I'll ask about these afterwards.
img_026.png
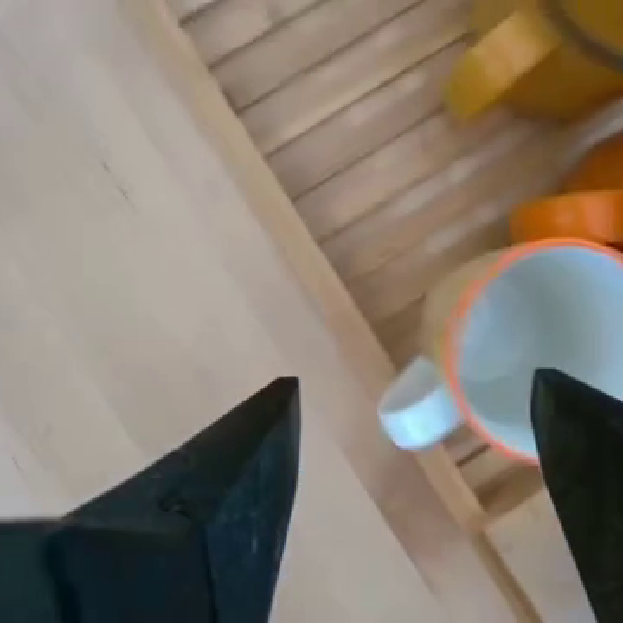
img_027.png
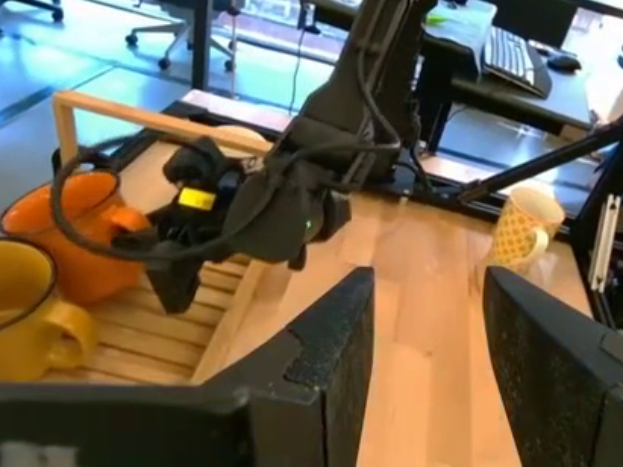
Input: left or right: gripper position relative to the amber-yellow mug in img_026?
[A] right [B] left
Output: B
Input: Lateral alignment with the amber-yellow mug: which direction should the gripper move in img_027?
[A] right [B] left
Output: B
